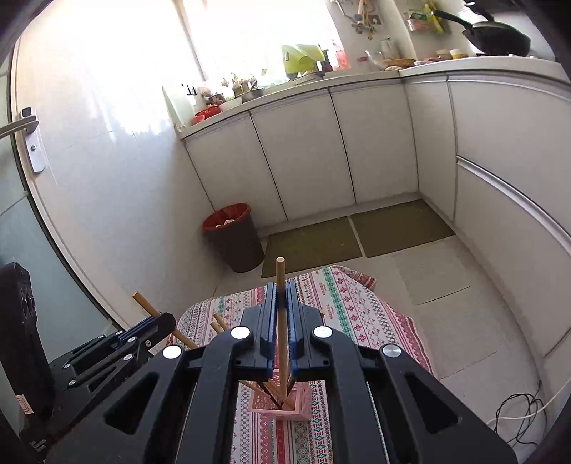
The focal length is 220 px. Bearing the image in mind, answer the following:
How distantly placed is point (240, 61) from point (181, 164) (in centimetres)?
98.8

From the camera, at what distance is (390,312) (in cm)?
41.1

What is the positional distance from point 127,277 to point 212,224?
0.608 m

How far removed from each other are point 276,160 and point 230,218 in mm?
397

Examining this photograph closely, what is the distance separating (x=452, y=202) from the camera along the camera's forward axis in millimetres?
743

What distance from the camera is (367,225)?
1.129 m

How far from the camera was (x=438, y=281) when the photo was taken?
2.225 feet

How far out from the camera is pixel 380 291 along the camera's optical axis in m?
0.760

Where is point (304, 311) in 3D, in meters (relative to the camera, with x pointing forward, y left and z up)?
(0.092, -0.010, -0.033)

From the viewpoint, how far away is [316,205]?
3.957ft

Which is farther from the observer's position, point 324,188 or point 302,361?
point 324,188

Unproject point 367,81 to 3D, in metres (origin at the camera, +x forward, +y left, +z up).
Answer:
(0.801, -0.410, 0.739)

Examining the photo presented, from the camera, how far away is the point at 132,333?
0.129 m

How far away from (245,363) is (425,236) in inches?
42.98

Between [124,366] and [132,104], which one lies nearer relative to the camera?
[124,366]

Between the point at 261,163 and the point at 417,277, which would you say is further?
the point at 261,163

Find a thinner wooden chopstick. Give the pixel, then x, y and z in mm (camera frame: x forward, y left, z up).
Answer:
(280,281), at (119, 1, -25)

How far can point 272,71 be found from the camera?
126.8 cm
